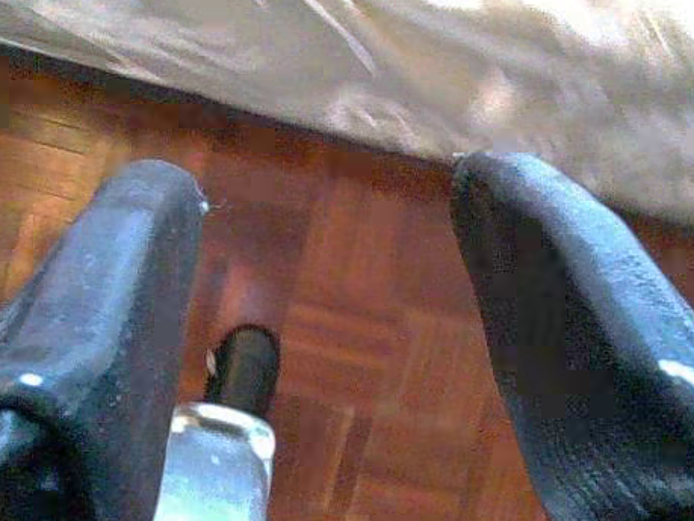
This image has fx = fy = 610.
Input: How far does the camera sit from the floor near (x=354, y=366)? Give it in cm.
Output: It's about 70.2 centimeters away.
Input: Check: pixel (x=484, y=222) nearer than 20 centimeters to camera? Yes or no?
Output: Yes
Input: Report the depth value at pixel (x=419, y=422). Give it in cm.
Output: Looks like 71.4 centimeters.
